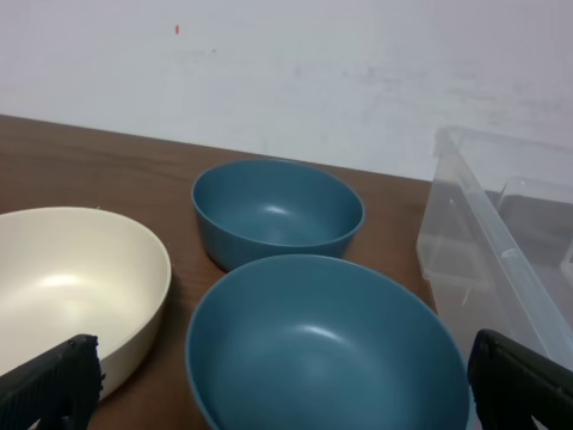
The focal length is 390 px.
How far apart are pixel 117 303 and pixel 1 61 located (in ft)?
1.551

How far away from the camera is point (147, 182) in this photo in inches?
19.34

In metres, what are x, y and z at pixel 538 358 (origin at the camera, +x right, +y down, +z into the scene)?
(0.049, 0.028, 0.076)

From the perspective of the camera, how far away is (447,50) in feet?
1.716

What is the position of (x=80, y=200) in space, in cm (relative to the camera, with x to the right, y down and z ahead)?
(-23.5, -1.7, 43.6)

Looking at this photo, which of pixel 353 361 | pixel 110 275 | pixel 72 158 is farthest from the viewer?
pixel 72 158

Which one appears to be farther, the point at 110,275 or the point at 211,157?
the point at 211,157

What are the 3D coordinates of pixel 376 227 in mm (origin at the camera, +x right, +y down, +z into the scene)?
(110, 15, 477)

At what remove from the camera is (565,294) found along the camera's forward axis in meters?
0.410

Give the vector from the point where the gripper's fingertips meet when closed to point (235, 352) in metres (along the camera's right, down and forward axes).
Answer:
(-0.034, 0.066, 0.185)

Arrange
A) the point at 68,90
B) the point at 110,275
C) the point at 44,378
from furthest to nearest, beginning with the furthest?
the point at 68,90
the point at 110,275
the point at 44,378

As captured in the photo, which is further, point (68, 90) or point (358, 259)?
point (68, 90)

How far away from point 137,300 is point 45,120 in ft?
1.477

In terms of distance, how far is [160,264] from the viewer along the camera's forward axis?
28.1 centimetres

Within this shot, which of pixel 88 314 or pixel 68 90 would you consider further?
pixel 68 90

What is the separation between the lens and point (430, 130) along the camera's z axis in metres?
0.582

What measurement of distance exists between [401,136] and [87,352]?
1.852 ft

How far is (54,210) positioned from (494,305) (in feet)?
1.061

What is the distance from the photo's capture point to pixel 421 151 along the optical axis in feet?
1.961

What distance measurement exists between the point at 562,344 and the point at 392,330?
0.139 meters

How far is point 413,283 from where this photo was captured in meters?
0.395

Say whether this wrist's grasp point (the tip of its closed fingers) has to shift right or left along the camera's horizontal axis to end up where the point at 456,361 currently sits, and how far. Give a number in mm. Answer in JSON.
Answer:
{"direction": "right", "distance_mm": 107}

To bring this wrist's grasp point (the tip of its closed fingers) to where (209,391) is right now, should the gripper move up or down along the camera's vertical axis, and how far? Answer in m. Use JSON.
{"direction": "down", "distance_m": 0.077}

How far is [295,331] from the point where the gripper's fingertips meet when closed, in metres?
0.224

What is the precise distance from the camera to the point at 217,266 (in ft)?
1.224

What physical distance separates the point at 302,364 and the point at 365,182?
1.152ft

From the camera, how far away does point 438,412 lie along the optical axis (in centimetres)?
23.3
